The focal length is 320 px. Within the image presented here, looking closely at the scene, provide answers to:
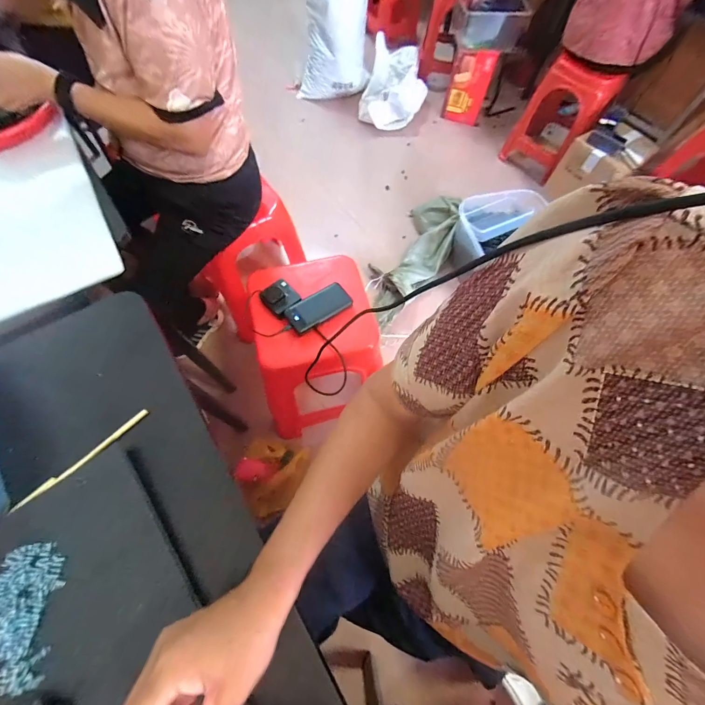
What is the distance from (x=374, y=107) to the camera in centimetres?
173.5

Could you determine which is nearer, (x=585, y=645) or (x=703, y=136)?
(x=585, y=645)

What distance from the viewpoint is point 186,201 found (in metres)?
0.83

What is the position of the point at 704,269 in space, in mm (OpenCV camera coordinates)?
(161, -38, 147)

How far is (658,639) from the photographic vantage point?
0.16m

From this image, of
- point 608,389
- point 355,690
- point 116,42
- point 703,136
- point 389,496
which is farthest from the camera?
point 703,136

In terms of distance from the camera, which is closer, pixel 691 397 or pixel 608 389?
pixel 691 397

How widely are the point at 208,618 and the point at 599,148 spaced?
1.91m

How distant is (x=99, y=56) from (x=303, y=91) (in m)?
1.79

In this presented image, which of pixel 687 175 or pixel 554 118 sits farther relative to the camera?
pixel 554 118

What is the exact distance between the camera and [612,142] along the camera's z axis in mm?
1341

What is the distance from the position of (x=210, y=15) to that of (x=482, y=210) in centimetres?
113.0

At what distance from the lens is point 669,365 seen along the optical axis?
0.514 feet

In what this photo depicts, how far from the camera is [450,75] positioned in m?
1.98

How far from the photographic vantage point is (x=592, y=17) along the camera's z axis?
4.002 ft

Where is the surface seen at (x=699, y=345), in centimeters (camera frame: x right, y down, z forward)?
(16.3, -0.3, 15.1)

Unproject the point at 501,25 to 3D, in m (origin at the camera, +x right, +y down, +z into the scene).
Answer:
(0.719, -1.572, 1.543)

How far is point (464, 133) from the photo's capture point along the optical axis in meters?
1.93

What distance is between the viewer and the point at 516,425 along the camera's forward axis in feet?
0.70

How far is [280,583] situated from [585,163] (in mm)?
1856

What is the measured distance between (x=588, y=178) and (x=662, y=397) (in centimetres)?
177.2

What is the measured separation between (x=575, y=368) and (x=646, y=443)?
4.7 centimetres

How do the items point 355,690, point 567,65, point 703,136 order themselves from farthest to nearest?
1. point 567,65
2. point 703,136
3. point 355,690
